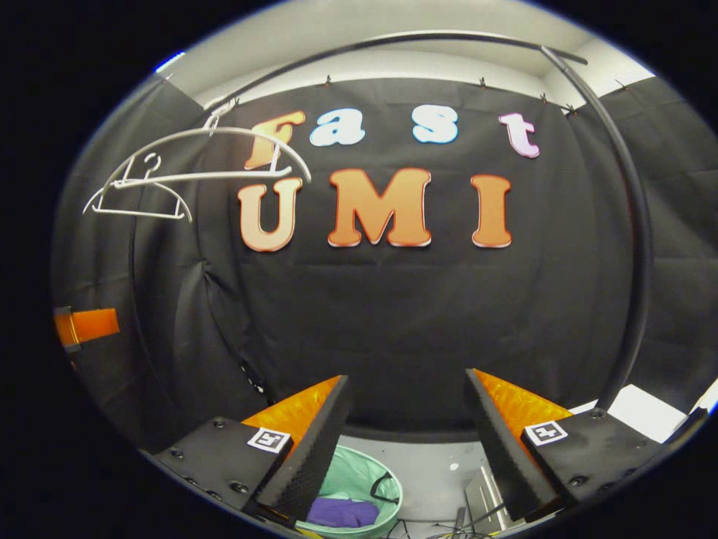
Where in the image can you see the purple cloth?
(342,513)

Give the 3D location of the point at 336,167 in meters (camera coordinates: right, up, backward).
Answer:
(-0.104, 0.454, -0.866)

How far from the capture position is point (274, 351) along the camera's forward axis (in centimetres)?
102.4

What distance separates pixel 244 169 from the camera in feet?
3.162

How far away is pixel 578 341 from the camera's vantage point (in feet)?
2.252

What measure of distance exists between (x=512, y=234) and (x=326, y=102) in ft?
3.627

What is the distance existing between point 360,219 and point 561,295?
2.899 ft

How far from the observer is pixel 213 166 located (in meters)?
1.005

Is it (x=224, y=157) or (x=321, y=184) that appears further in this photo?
(x=224, y=157)

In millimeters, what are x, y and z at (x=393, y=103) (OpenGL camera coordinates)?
(113, 860, -836)

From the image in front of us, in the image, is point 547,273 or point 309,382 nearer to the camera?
point 547,273

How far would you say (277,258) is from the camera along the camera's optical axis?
947mm

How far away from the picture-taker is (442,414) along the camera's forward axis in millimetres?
883

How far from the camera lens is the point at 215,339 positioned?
0.995m

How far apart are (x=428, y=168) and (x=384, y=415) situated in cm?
125.0

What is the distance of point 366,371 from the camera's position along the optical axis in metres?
0.928

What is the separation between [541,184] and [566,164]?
22.4 cm
